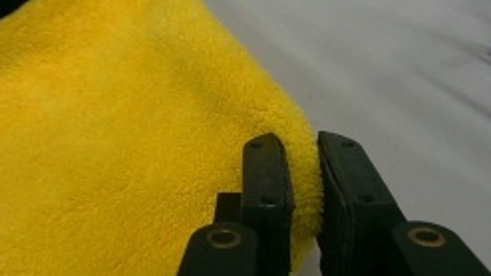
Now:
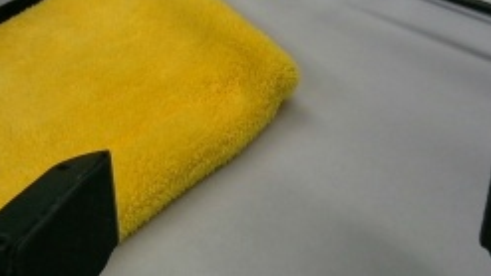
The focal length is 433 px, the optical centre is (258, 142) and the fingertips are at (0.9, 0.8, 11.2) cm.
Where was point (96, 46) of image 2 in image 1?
[73, 114]
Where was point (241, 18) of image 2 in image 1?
[266, 79]
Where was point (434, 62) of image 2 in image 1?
out of view
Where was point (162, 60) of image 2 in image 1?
[153, 144]
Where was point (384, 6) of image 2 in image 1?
[460, 79]
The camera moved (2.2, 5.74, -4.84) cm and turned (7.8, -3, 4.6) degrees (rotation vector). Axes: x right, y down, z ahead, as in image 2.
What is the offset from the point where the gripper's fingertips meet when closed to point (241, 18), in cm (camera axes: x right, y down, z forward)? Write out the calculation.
Match in image 1: (266, 79)
Lens distortion: small
Without the rotation = (266, 79) rotated by (-7.8, 3, -4.6) degrees = (286, 137)
Disparity in y = 137 - 18 = 119 px
Pixels from centre = 137 - 142 = -5 px
Depth = (focal length · move down - pixels from centre · move ahead) / disparity = (433 · 5.74 - (-5) · (-4.84)) / 119 = (2485.42 - 24.2) / 119 = 2461.22 / 119 = 20.7 cm
Right of the camera = (x - centre x) · depth / focal length = (241 - 258) · 20.7 / 433 = -0.8 cm
Down from the camera = (y - centre y) · depth / focal length = (18 - 142) · 20.7 / 433 = -5.9 cm
From the fingertips = (right, down, depth) - fingertips = (-0.8, -5.9, 20.7) - (0.9, 0.8, 11.2) = (-1.7, -6.7, 9.5) cm
Between the fingers? no
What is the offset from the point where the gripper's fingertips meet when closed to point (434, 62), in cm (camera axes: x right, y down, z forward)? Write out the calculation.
Match in image 1: out of view, so can't triangulate
Depth by eye ≈ 18.4 cm
Right of the camera = (x - centre x) · depth / focal length = (434 - 258) · 18.4 / 433 = 7.5 cm
Down from the camera = (y - centre y) · depth / focal length = (62 - 142) · 18.4 / 433 = -3.4 cm
From the fingertips = (right, down, depth) - fingertips = (7.5, -3.4, 18.4) - (0.9, 0.8, 11.2) = (6.6, -4.2, 7.2) cm
Between the fingers? no
